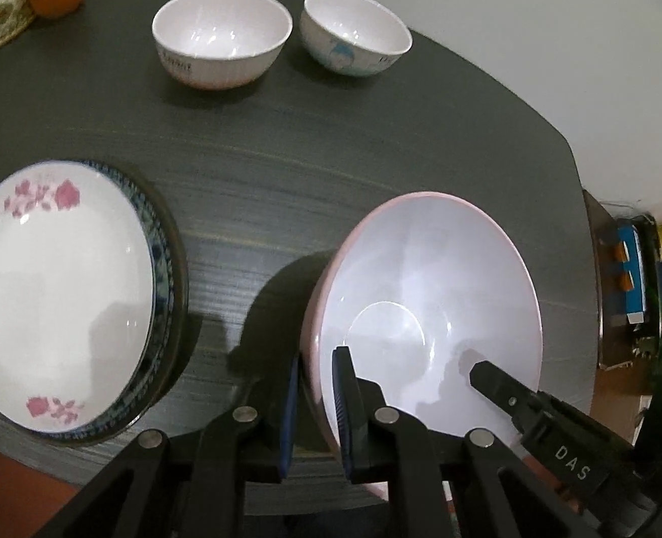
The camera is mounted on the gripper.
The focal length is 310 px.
What's the distance to pixel (385, 186) from the camera position? Round it. roughly 26 centimetres
At which pixel can you see the large bowl, and how far away, in centimetres? Not visible? Then just say 'null'. (421, 276), 19 centimetres
Give a pixel on a blue-patterned plate, and its distance along the optical axis in centimetres. Not visible? Then just say 'null'. (164, 251), 16 centimetres
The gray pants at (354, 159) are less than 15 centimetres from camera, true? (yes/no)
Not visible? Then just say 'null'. null
Is a dark table in the frame? (yes/no) yes
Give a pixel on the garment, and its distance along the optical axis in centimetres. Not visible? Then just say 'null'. null
